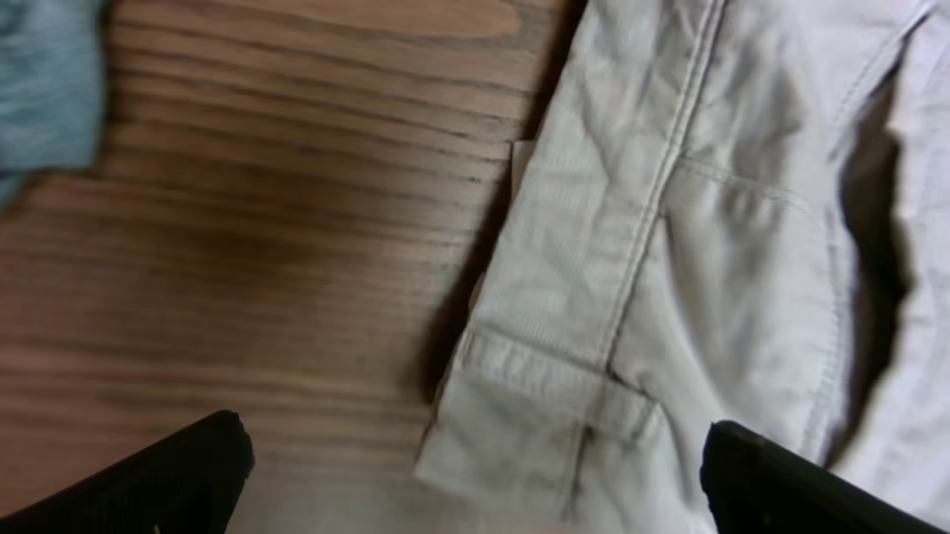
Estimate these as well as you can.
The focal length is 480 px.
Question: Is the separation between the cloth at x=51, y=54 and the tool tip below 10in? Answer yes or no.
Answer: yes

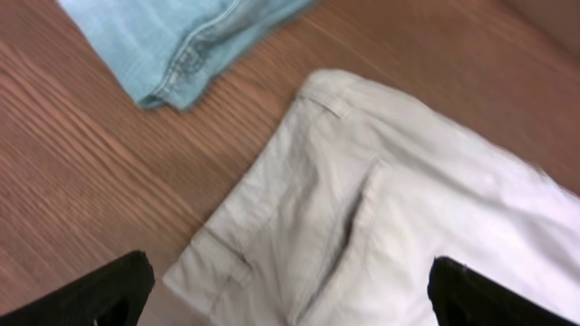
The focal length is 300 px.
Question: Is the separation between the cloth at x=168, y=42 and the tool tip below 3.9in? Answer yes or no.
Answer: no

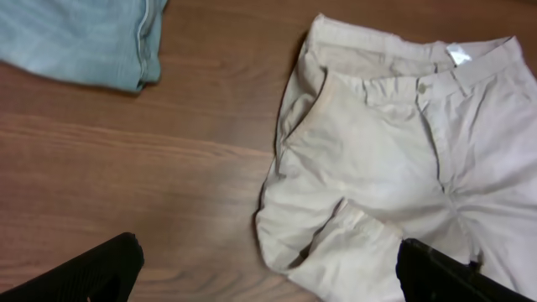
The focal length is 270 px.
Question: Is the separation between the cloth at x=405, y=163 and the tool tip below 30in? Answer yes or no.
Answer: yes

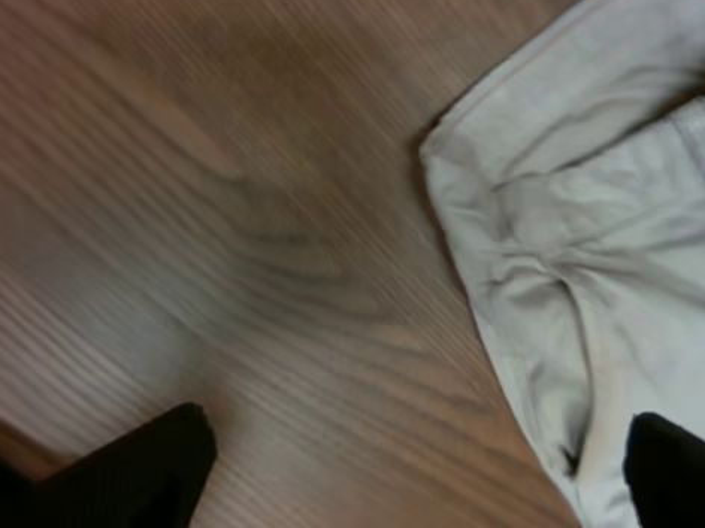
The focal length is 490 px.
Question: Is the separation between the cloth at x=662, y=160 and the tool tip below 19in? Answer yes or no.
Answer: yes

